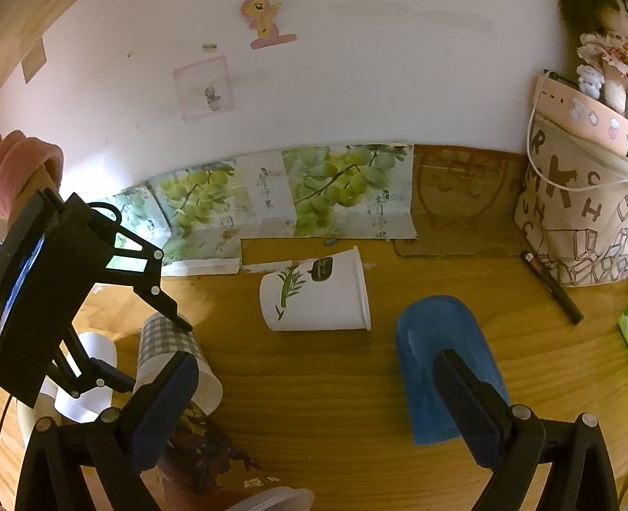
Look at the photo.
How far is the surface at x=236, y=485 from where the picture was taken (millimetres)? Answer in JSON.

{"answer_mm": 103}

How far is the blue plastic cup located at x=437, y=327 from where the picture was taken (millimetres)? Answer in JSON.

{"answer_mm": 177}

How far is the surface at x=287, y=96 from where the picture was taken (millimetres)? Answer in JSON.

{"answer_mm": 276}

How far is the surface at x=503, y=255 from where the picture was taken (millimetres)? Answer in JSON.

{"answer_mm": 283}

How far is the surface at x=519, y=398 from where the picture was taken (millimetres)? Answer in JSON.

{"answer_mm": 165}

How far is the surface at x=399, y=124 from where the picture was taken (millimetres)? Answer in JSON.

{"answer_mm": 285}

